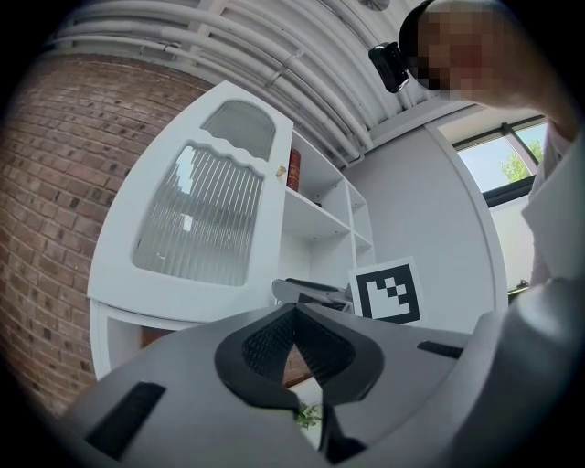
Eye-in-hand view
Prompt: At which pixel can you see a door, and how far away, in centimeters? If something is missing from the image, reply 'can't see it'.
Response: 197,219, 20.1 centimeters

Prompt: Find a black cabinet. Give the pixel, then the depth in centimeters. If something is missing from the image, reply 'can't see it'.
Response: can't see it

